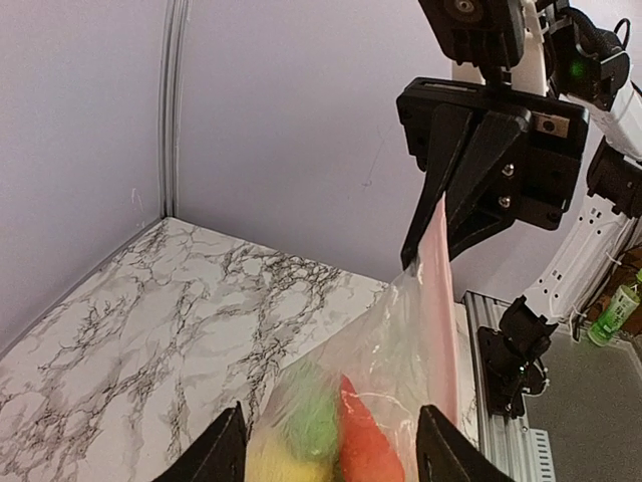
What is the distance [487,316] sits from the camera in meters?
0.65

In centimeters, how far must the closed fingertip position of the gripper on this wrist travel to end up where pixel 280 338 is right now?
43.7

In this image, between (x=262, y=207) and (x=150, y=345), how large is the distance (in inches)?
15.05

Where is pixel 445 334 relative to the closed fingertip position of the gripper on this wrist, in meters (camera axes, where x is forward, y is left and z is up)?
(0.013, -0.039, 0.024)

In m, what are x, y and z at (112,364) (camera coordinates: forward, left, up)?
(0.397, 0.305, -0.165)

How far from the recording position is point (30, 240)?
0.39 meters

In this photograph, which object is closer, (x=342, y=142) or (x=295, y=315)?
(x=295, y=315)

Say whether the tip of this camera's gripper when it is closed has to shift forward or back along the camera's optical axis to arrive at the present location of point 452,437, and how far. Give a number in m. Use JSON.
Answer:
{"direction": "back", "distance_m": 0.022}

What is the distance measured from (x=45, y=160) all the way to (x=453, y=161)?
1.836 ft

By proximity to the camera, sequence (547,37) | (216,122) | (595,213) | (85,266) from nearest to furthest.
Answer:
(547,37)
(595,213)
(85,266)
(216,122)

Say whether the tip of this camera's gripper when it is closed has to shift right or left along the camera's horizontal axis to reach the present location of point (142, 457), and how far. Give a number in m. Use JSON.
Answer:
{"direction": "left", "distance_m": 0.217}

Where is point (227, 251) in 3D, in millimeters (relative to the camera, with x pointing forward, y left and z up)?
(676, 205, -8)

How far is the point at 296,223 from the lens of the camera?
0.72m

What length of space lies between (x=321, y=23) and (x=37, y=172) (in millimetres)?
534

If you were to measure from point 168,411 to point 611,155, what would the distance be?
66.6 cm

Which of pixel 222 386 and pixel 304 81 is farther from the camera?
pixel 304 81

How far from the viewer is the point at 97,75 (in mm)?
431

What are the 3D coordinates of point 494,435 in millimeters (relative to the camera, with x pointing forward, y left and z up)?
(411, -249, -279)

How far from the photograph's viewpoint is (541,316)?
416mm

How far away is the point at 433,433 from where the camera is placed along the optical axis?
0.08 m

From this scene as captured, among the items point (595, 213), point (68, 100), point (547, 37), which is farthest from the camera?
point (68, 100)

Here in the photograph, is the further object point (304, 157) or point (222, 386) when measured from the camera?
point (304, 157)

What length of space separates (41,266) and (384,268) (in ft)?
2.21

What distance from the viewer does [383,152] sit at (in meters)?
0.61

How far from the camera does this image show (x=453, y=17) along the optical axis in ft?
0.33

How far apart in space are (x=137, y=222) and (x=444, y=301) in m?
0.73

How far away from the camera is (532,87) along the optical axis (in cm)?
13.4
